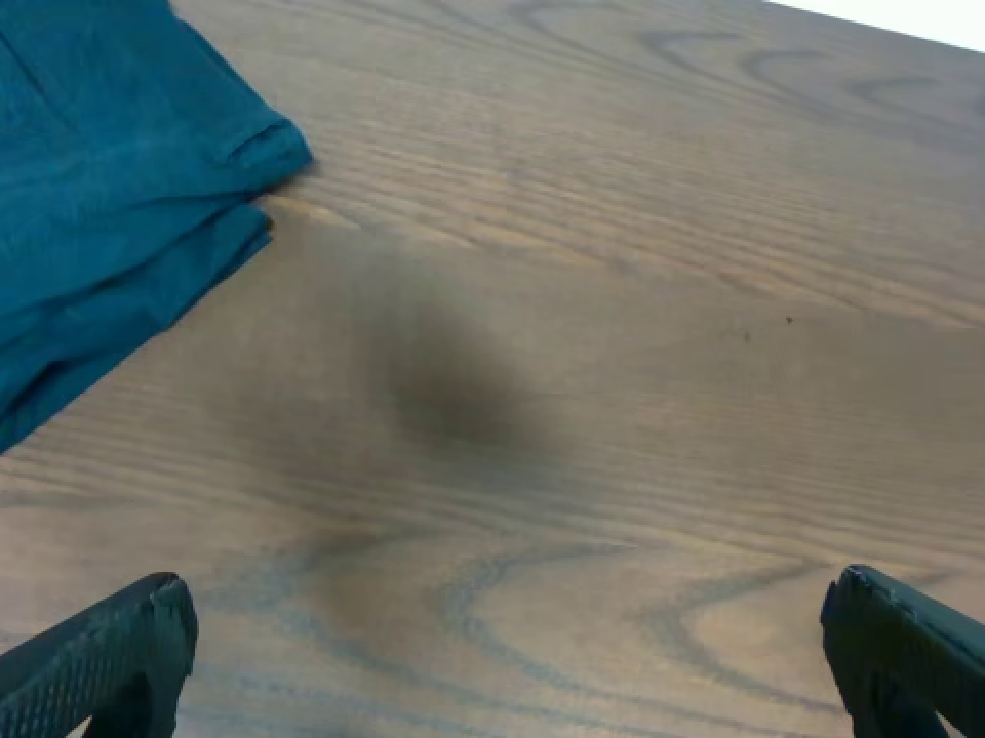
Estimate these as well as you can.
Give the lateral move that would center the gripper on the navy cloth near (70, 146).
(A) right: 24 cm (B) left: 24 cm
(B) left: 24 cm
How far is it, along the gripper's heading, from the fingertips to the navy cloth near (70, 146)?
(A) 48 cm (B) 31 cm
(B) 31 cm
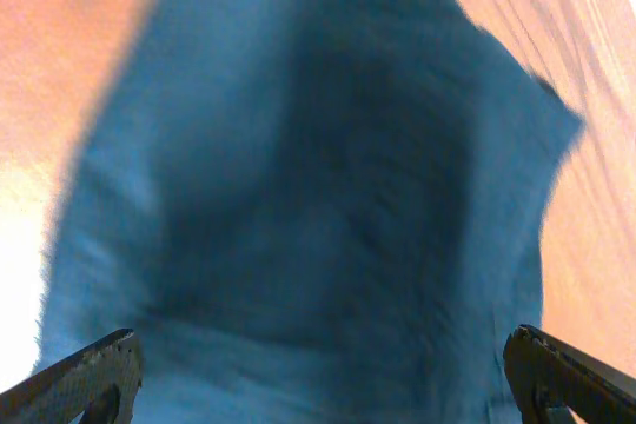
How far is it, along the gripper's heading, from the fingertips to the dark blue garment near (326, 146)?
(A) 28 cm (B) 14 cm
(B) 14 cm
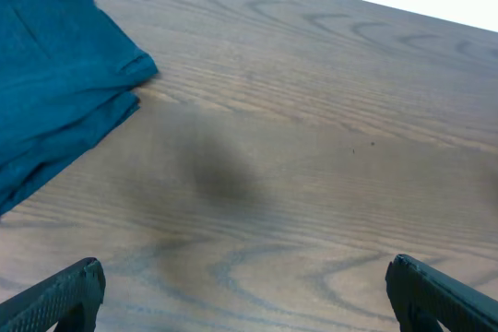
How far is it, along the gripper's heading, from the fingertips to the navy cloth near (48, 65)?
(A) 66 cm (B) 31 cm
(B) 31 cm
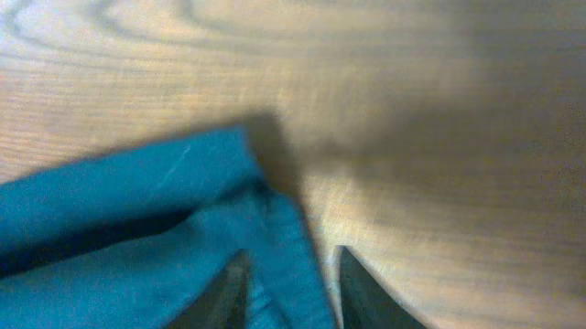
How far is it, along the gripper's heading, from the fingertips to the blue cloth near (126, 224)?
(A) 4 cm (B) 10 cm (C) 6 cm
(B) 10 cm
